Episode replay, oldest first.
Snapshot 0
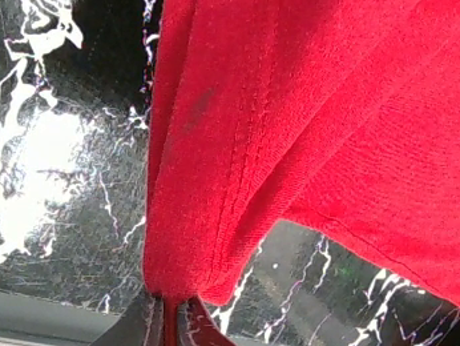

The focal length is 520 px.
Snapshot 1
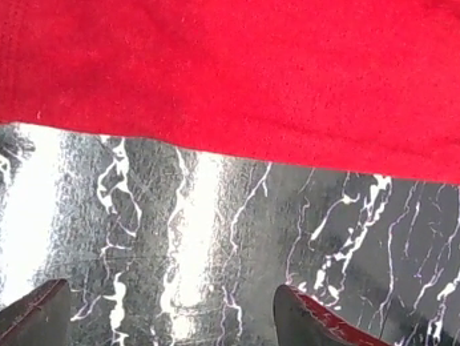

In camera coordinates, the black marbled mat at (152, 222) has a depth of 29.7 centimetres.
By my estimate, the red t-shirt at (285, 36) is 31.7 centimetres from the camera.
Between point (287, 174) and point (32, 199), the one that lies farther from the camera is point (287, 174).
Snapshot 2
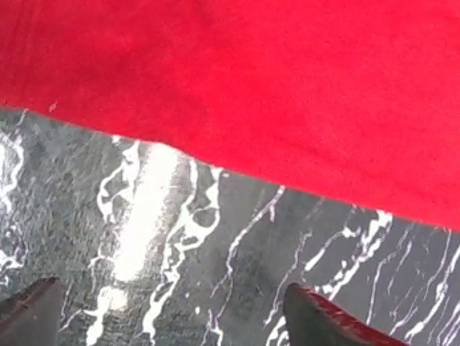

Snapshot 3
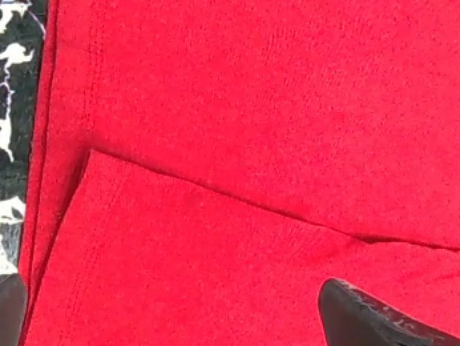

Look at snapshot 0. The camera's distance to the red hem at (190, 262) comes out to 14.1 centimetres.
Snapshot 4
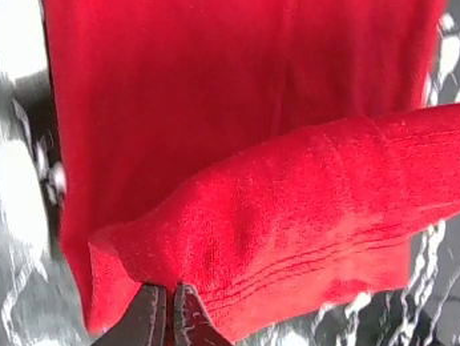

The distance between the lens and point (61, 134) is 21.9 centimetres.
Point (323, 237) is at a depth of 17.6 centimetres.
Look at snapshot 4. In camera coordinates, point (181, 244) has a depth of 14.0 centimetres.
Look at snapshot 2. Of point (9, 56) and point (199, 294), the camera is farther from point (199, 294).
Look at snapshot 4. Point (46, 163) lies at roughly 22.5 centimetres from the camera.
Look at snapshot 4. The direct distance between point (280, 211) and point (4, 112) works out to 12.3 centimetres.
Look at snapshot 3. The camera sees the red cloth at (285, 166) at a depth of 32.8 centimetres.
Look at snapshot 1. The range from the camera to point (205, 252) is 32.2 centimetres.
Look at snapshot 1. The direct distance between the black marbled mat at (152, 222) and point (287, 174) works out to 9.9 centimetres.
